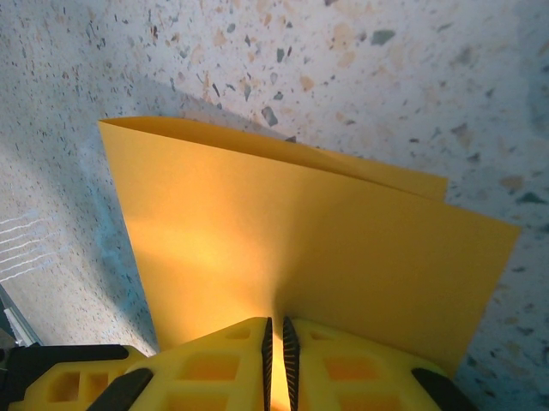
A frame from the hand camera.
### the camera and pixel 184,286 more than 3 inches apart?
yes

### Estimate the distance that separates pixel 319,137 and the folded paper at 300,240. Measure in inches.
0.9

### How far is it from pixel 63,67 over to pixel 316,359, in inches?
5.8

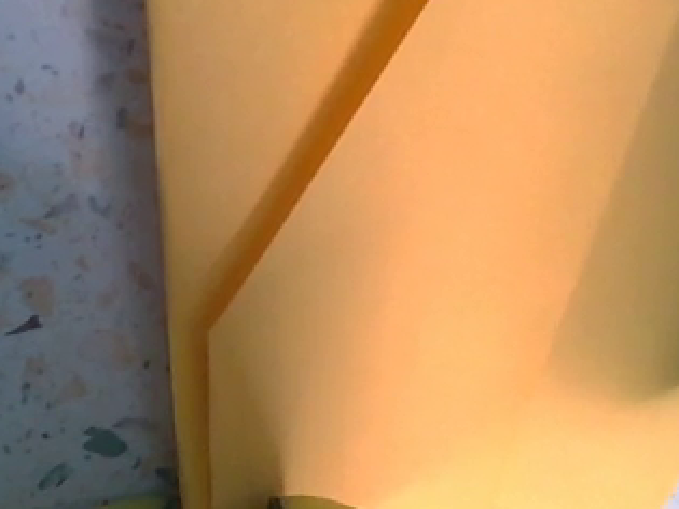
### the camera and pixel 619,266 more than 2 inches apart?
yes

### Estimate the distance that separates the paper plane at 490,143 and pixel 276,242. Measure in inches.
1.1

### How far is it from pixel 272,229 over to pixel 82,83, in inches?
0.9

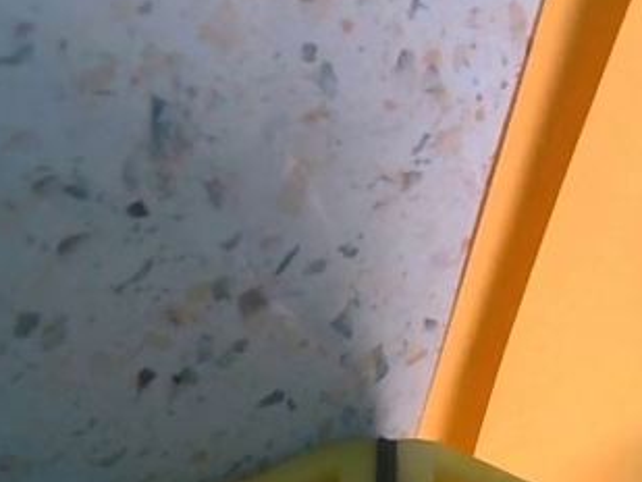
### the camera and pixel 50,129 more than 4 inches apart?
no

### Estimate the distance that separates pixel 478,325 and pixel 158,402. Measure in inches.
1.7

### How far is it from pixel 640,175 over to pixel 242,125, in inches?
2.5

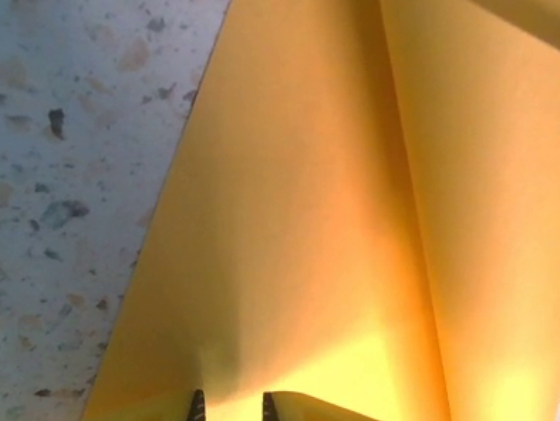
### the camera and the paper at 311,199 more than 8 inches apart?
no

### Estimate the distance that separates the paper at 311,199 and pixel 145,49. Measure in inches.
1.4

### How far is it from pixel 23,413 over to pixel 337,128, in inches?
2.5

